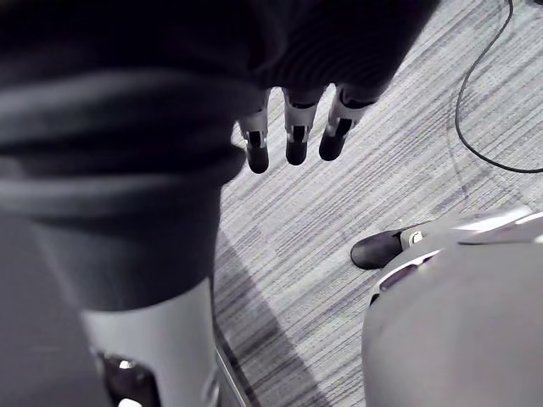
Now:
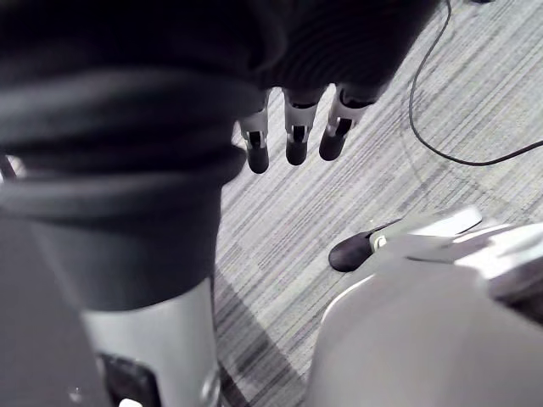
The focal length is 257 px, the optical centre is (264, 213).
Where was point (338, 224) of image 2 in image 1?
[365, 219]
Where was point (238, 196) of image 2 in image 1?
[263, 180]
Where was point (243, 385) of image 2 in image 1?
[247, 368]
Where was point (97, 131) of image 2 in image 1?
on the gripper
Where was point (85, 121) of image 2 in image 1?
on the gripper
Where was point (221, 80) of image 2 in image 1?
on the gripper
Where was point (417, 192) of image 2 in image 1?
[454, 196]
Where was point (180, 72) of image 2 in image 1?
on the gripper
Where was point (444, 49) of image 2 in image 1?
[500, 49]
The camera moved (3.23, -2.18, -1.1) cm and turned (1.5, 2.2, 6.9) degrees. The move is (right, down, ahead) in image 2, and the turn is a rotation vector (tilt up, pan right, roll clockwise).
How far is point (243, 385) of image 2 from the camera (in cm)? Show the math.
Match in image 1: (247, 368)
Lens distortion: small
Without the rotation = (247, 368) rotated by (-1.5, -2.2, -6.9) degrees = (256, 379)
Parallax in x = 256 - 243 = 13 px
Pixels from centre = 256 - 264 = -8 px
Depth = (focal length * move right - pixels from centre * move ahead) / parallax = (257 * 3.23 - (-8) * (-1.1)) / 13 = (830.11 - 8.8) / 13 = 821.31 / 13 = 63.2 cm
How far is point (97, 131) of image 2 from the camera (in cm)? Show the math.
Match in image 1: it moves with the camera, so can't triangulate
Depth ~ 4.5 cm
